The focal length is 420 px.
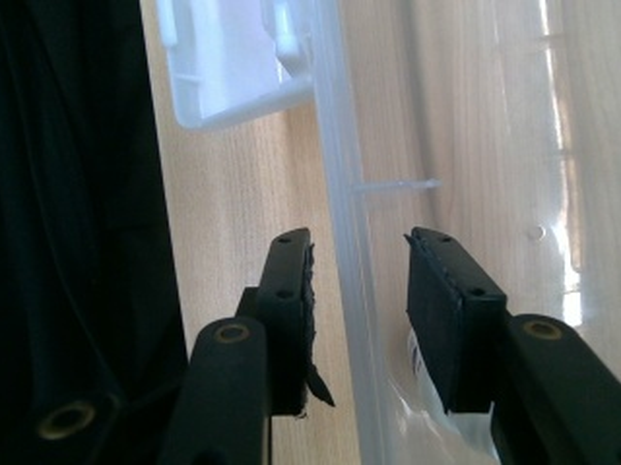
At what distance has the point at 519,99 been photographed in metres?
0.171

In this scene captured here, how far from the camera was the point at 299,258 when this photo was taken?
3.59 inches

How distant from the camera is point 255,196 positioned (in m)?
0.188

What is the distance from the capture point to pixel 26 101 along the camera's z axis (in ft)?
0.646

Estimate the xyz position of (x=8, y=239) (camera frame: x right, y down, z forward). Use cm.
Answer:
(-13.5, 0.3, 19.3)

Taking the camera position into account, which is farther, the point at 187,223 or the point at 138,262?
the point at 138,262

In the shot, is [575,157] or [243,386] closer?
[243,386]

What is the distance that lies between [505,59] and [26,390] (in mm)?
270

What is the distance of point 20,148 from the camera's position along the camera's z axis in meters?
0.193

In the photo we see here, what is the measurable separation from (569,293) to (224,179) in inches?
6.14

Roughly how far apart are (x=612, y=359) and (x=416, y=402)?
8.4 centimetres

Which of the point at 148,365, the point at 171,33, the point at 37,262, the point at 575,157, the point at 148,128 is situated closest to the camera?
the point at 171,33

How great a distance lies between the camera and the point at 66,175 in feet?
0.665

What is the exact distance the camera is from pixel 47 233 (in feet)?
0.654

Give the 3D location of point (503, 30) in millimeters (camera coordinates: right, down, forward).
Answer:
(80, -84, 171)

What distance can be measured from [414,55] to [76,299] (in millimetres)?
194

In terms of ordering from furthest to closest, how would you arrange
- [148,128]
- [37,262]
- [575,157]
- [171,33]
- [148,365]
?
[148,365]
[148,128]
[37,262]
[575,157]
[171,33]

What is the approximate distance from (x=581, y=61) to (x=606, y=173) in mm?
47

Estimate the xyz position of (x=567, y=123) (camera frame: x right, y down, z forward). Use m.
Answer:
(0.106, -0.045, 0.169)

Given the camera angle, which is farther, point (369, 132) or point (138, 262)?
point (138, 262)

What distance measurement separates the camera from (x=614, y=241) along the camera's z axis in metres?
0.169

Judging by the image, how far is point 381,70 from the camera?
0.178 meters

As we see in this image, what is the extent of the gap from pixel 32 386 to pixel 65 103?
0.140m
